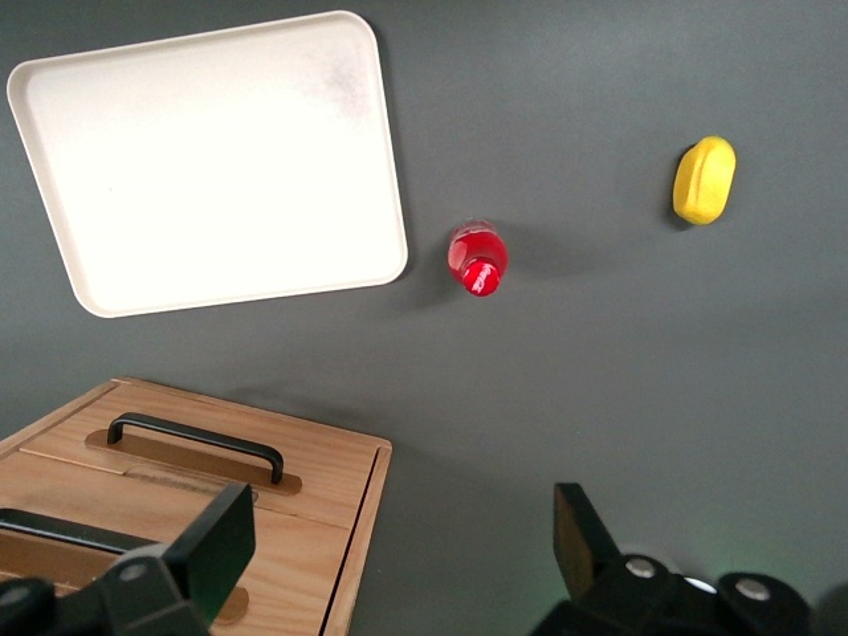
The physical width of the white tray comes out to 27 cm.
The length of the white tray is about 38 cm.
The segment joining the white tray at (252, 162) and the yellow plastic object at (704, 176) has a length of 44 cm.
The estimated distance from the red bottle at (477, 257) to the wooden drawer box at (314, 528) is 27 cm.
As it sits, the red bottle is 18 cm tall.
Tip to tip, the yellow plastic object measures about 8 cm.
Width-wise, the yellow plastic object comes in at 5 cm.
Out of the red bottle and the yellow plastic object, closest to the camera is the red bottle.
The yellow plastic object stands 5 cm high.
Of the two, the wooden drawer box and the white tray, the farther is the white tray.
